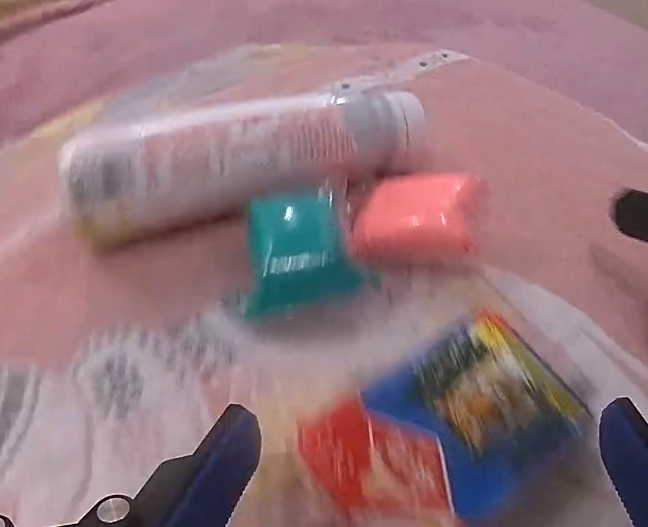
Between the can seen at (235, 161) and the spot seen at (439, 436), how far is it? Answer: In the real scene, the spot seen at (439, 436) and the can seen at (235, 161) are separated by 13.1 cm, point to point.
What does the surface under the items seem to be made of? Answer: Fabric
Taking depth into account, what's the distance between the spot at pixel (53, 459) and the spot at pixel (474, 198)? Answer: As the crow flies, the spot at pixel (53, 459) to the spot at pixel (474, 198) is 19.7 cm.
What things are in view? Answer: White cylindrical container, teal packet, pink packet, red and blue package, patterned cloth, gripper jaws
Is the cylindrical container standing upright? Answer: No, the cylindrical container is lying on its side.
